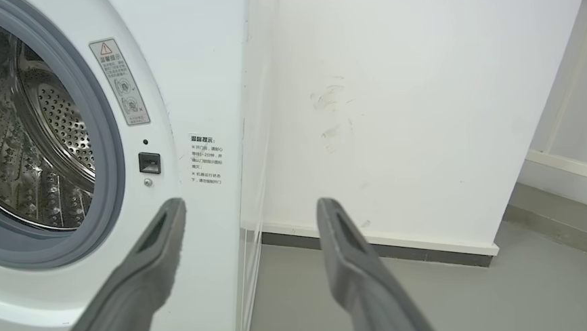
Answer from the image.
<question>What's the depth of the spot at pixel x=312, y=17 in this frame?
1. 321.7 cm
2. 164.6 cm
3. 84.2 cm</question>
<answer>3.</answer>
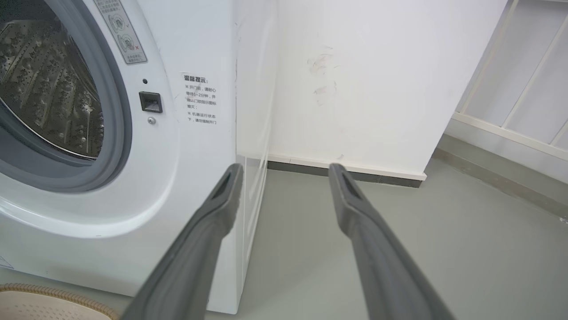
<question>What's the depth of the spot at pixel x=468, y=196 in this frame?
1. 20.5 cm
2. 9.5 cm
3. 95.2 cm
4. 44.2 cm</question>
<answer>3.</answer>
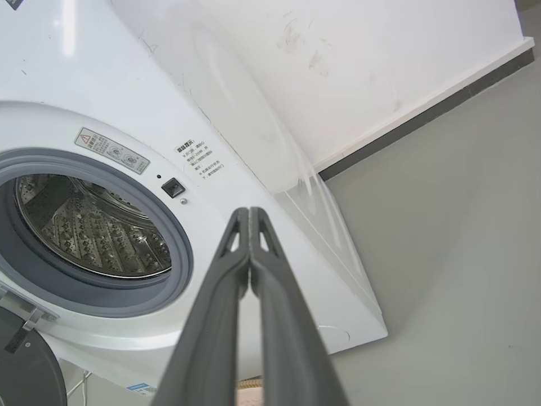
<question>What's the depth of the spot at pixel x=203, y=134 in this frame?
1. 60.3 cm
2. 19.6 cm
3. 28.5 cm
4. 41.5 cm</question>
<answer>3.</answer>
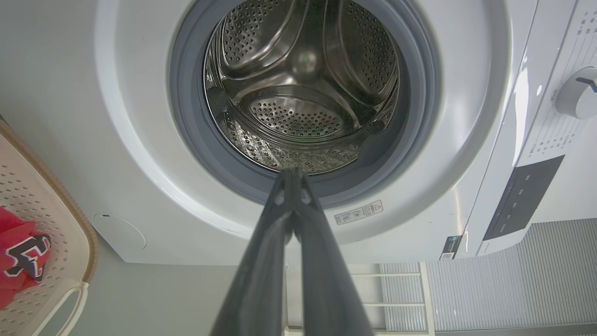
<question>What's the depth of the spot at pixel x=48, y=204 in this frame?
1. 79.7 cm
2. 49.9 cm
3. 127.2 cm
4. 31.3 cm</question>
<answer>4.</answer>
